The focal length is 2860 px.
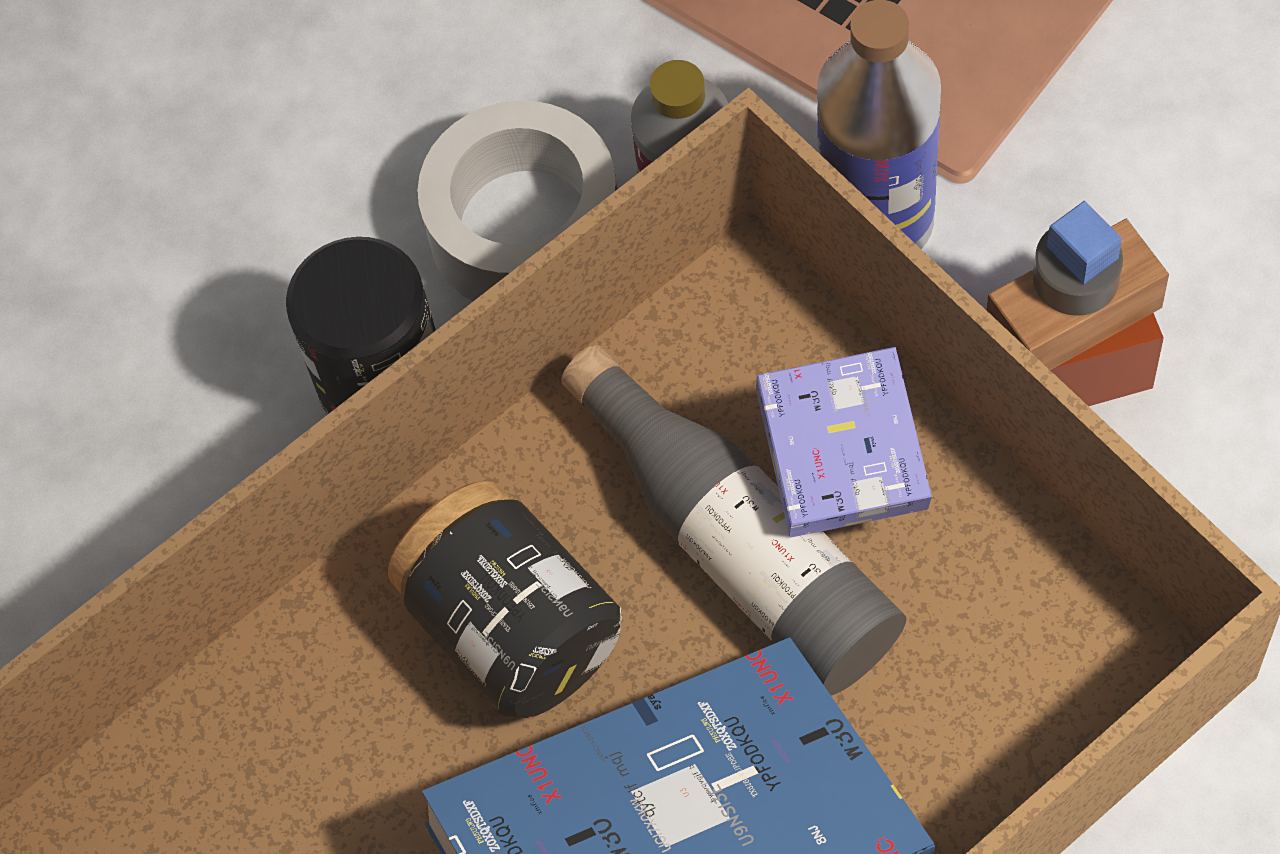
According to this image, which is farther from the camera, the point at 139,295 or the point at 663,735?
the point at 139,295

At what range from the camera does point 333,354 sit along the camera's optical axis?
151.6cm

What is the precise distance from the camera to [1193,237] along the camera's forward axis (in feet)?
5.36

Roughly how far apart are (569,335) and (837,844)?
34.8cm

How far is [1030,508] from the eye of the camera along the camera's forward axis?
1564 mm

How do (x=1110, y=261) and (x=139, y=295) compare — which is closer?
(x=1110, y=261)

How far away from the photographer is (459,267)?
1.61m

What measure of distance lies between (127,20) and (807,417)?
533mm

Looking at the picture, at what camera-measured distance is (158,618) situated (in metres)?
1.50

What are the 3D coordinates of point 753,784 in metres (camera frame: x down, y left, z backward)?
(0.179, -0.057, -1.430)

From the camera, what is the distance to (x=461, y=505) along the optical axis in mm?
1501

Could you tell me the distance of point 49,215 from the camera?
169.0 centimetres

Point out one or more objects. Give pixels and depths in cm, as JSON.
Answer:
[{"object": "jar", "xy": [504, 599], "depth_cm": 147.2}, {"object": "can", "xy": [355, 314], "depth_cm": 152.2}]

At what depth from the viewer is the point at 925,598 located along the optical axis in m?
1.54

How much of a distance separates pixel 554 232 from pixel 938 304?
9.10 inches

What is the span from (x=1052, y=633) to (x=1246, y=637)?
0.462 ft

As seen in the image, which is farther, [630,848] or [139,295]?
[139,295]

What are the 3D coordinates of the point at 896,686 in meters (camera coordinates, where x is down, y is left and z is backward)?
(0.138, -0.137, -1.525)
